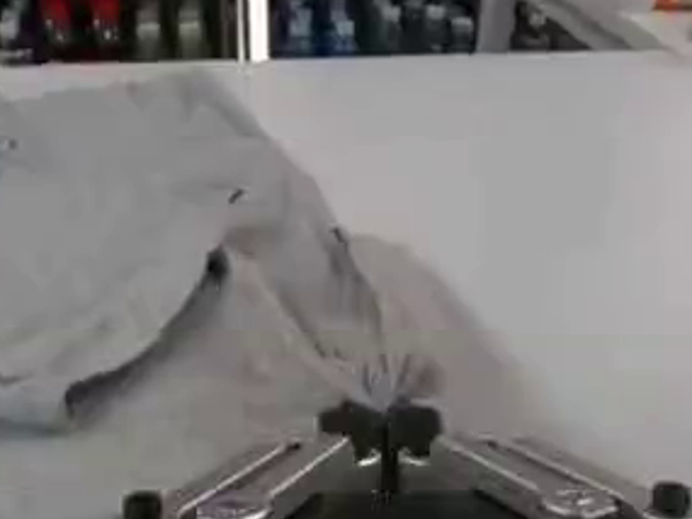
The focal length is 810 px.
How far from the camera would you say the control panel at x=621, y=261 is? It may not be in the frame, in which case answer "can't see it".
can't see it
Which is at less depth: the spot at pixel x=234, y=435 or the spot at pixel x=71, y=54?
It's the spot at pixel x=234, y=435.
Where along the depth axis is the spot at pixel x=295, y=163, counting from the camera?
Maybe 48.6 centimetres.
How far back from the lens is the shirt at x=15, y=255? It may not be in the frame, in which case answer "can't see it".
39.0 centimetres, roughly.
